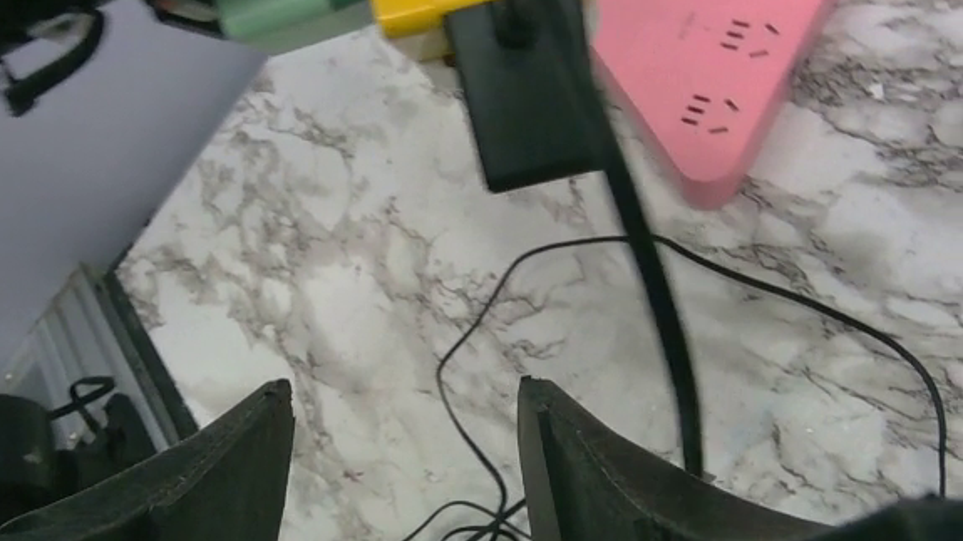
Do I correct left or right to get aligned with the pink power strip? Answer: right
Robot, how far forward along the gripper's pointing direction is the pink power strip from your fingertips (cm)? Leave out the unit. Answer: 22.7
